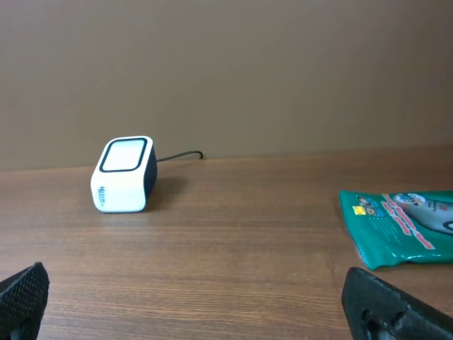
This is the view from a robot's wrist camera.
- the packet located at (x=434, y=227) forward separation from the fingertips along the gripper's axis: 22.4 centimeters
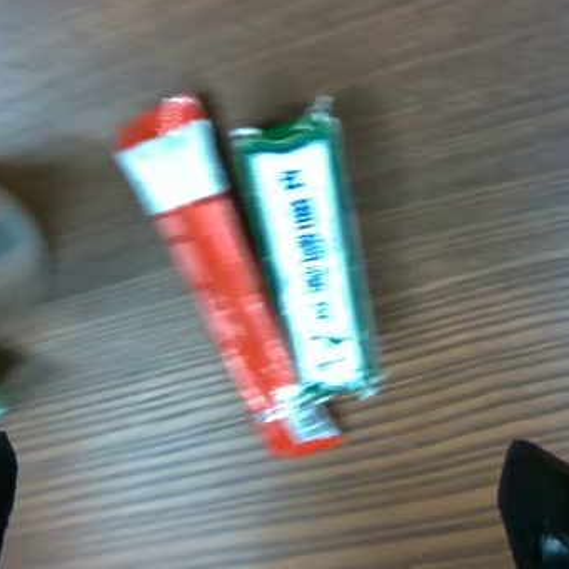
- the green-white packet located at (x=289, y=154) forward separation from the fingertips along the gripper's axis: 9.2 centimeters
